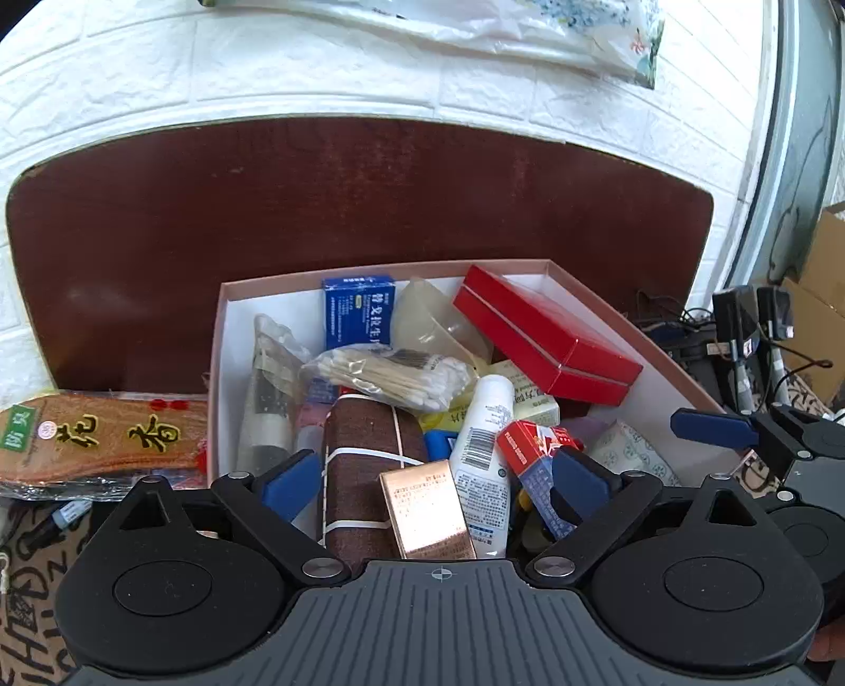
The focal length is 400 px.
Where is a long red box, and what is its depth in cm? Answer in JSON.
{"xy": [559, 351], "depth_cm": 24.3}
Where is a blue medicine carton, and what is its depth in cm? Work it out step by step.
Pixel: (359, 303)
Opposite edges: (325, 314), (392, 310)
Size in pixels = sqrt((392 - 325)**2 + (314 - 310)**2) = 67 px
Physical size ~ 5.4 cm
Depth = focal length * physical size / size in pixels = 400 * 5.4 / 67 = 32.2 cm
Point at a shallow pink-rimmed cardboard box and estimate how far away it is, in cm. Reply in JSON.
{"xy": [291, 298], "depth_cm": 28.7}
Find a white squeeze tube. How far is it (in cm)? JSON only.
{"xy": [476, 463], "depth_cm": 20.8}
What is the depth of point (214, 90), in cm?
20.0
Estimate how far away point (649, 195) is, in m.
0.414
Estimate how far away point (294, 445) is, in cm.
20.9
